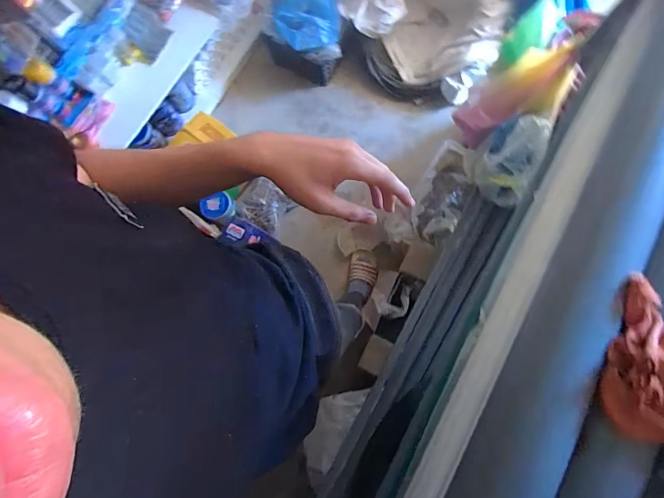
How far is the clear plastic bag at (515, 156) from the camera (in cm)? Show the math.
Edges: (542, 116), (493, 204)
Physical size ≈ 24.7 cm
Size in pixels = √((542 - 493)² + (204 - 116)²) = 101 px
Focal length ≈ 380 px
Distance from the camera = focal length · physical size / size in pixels = 380 · 24.7 / 101 = 92.9 cm
